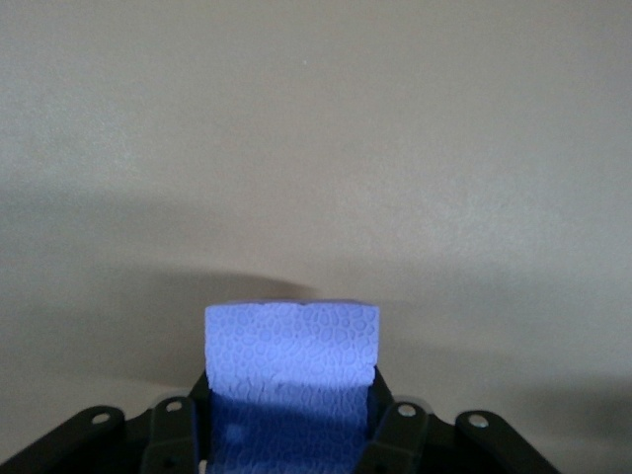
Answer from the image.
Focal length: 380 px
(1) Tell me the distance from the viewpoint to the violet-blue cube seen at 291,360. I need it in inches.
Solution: Its depth is about 5in.
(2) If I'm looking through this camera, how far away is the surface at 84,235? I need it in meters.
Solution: 0.20m, roughly.
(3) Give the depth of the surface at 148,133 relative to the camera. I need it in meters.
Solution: It's about 0.20m away.
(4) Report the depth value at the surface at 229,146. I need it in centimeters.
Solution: Maybe 21cm.
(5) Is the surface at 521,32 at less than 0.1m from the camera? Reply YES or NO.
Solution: NO
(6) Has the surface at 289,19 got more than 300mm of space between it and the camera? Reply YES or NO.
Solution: NO
